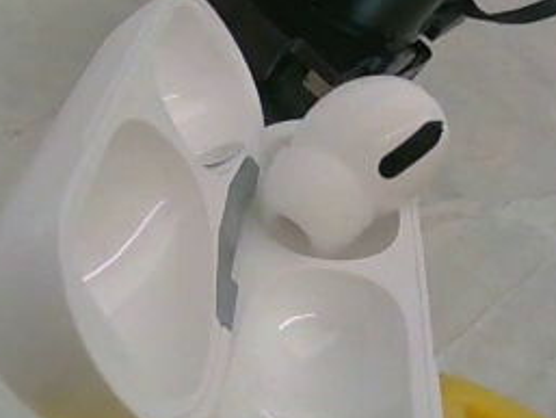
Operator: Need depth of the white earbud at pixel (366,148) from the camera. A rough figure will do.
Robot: Roughly 0.09 meters.
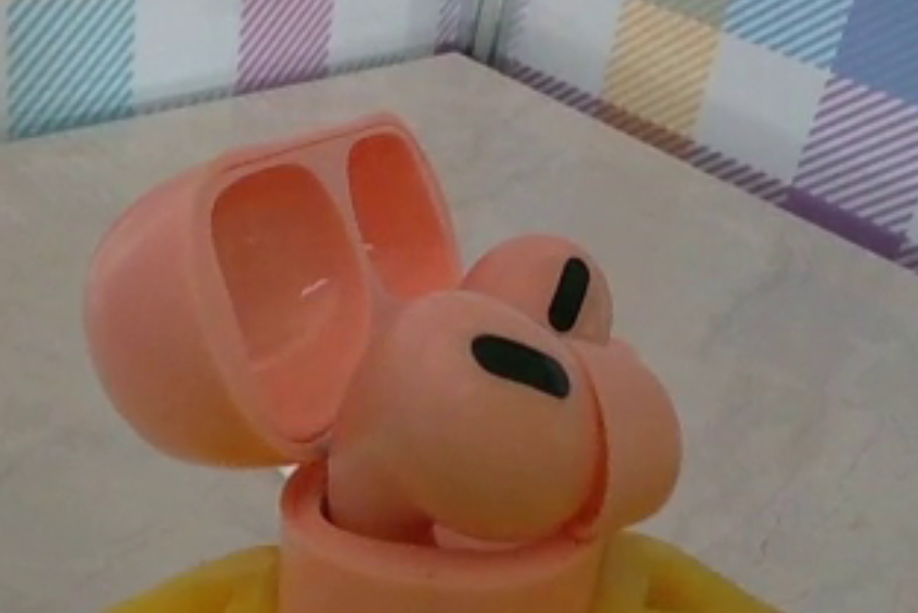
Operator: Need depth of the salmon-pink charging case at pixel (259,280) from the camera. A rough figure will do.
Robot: Roughly 0.08 meters.
